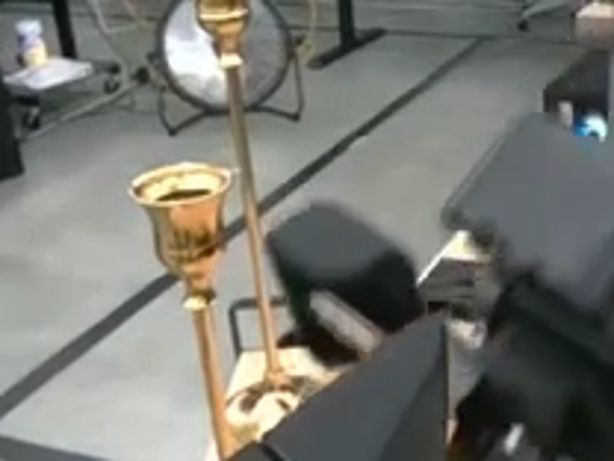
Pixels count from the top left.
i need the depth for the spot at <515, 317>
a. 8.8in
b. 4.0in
a.
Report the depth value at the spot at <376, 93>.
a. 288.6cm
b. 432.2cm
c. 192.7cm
b.
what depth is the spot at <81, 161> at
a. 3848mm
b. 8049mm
a.
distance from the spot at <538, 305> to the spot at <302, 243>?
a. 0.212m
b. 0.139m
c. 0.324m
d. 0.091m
d.
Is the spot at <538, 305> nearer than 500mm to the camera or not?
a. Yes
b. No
a.
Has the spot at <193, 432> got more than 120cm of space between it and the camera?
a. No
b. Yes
b.
